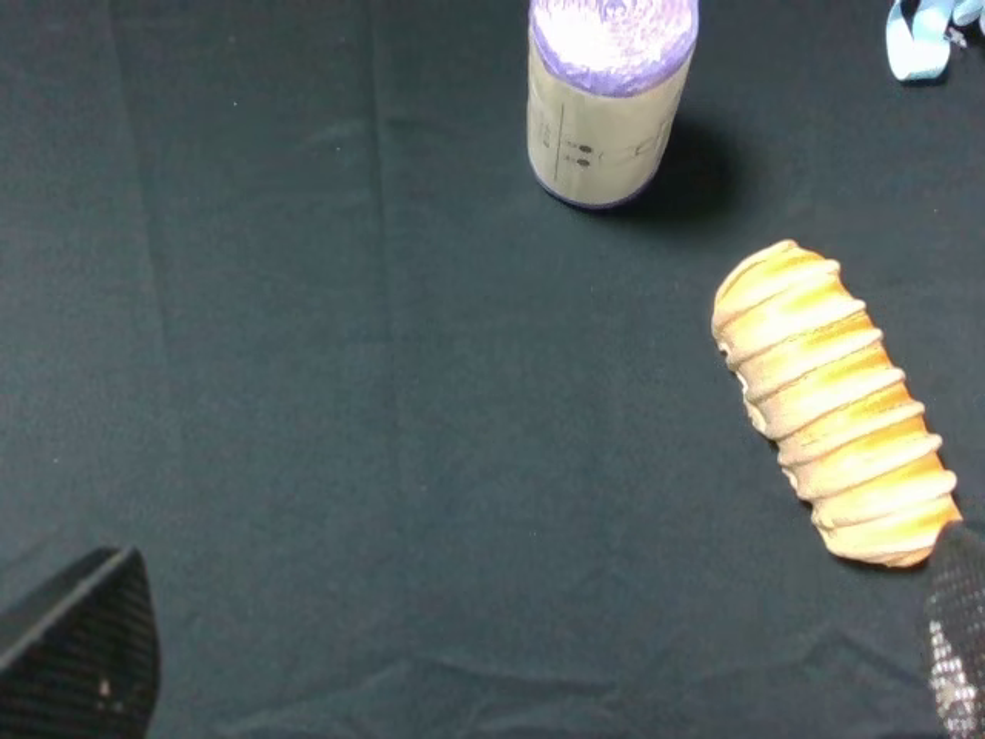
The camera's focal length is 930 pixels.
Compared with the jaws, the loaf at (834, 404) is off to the right.
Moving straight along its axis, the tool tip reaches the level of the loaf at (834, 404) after 25 centimeters.
